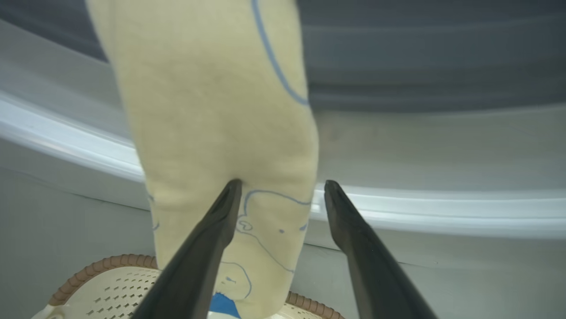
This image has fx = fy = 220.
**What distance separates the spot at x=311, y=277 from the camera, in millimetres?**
The camera is 345 millimetres from the spot at x=311, y=277.

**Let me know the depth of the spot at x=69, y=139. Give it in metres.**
0.127 metres or so.

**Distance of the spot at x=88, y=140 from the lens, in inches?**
About 5.1 inches.

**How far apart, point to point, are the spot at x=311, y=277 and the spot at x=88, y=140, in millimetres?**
approx 341 millimetres

